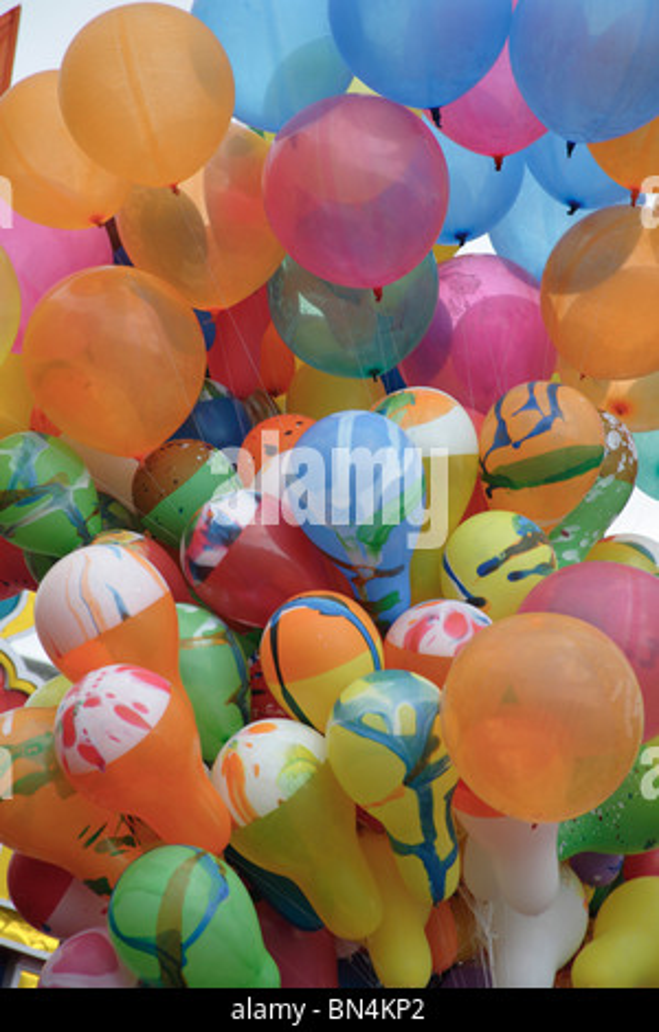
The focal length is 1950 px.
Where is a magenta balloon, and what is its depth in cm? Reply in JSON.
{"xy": [356, 189], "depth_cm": 292.2}
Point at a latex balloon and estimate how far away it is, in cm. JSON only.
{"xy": [400, 774], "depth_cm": 265.0}
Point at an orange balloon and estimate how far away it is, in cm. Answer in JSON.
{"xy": [541, 716], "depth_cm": 248.4}
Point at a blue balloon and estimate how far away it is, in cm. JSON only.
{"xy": [572, 174], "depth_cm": 329.6}
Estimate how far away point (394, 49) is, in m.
2.919
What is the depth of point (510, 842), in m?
2.725
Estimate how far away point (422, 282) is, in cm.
320.2
